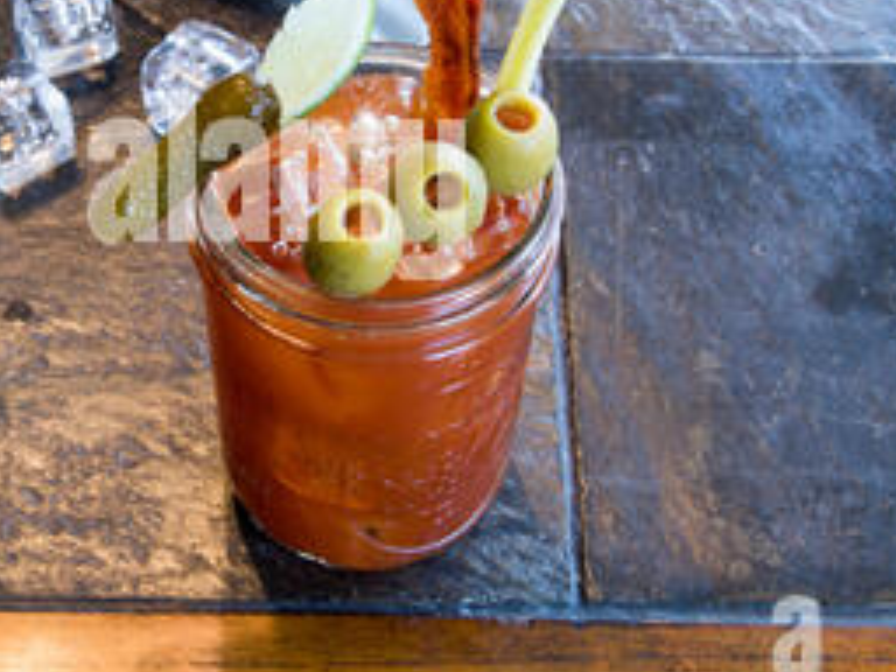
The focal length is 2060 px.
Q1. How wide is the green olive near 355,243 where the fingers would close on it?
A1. ~0.020 metres

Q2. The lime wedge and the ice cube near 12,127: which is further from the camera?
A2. The ice cube

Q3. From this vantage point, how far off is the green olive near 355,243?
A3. ~0.416 metres

